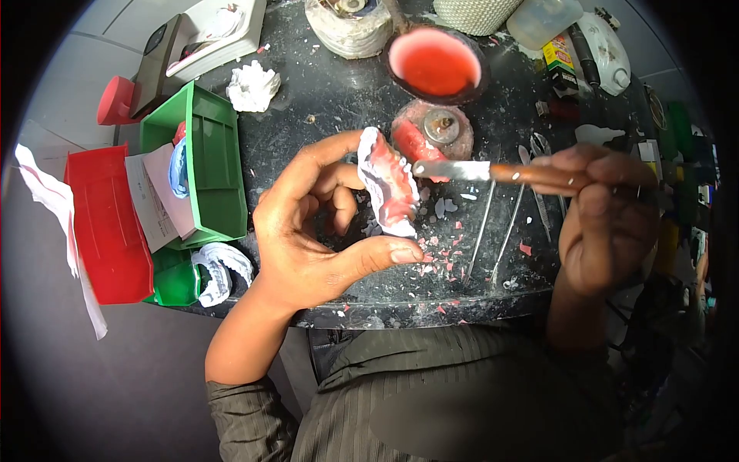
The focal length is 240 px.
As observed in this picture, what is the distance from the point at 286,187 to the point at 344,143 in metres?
0.04

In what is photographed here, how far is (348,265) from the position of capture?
0.14m

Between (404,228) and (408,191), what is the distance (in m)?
0.04

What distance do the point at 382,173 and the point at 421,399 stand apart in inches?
9.33

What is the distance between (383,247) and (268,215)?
71 mm

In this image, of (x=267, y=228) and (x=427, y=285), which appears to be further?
(x=427, y=285)

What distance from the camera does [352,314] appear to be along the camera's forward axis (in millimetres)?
274

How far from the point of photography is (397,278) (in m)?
0.26

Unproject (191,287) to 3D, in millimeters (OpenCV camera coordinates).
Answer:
(-241, 60, 259)

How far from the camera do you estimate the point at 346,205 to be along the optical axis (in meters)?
0.19

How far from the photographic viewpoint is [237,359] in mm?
219

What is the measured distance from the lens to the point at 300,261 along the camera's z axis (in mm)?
148

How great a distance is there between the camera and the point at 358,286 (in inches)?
10.40

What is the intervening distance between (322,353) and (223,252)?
10.60 inches

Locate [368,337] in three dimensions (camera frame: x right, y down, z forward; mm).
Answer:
(4, 138, 329)

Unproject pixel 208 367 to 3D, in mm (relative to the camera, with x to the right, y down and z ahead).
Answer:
(-219, 173, 243)

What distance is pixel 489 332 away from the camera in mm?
287

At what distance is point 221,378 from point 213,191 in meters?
0.24

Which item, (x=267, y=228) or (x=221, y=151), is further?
(x=221, y=151)

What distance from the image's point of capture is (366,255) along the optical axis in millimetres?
134
